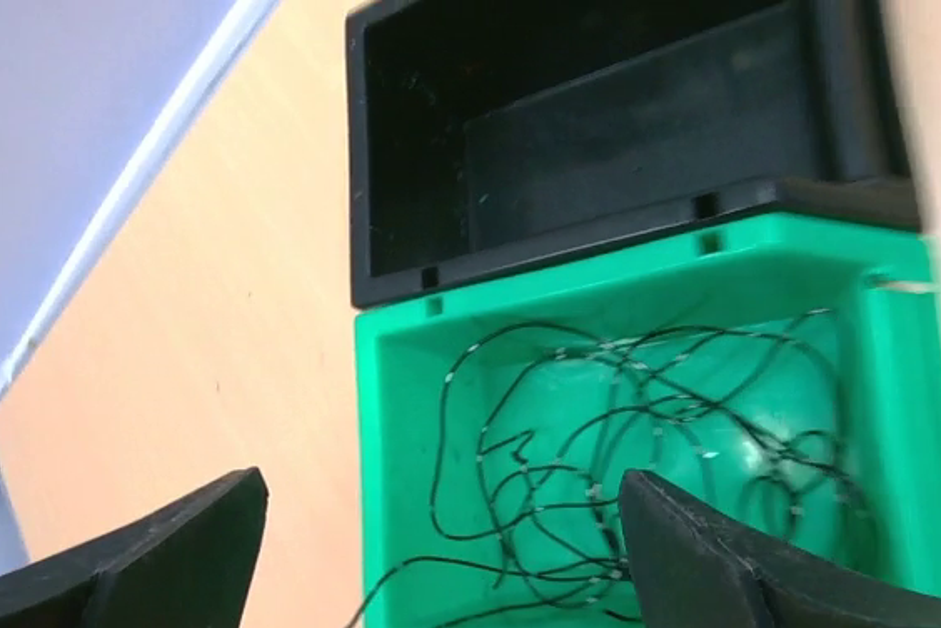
Going by the image alone, is the black plastic bin at (531,134) on the right or the left of the green plastic bin at (759,271)?
left
The green plastic bin at (759,271) is where the black plastic bin at (531,134) needs to go. Does it have to move closer to the camera or farther from the camera?
closer
Judging by the image, which way, down or up, should the green plastic bin at (759,271) go to reach the black plastic bin at (531,134)?
up
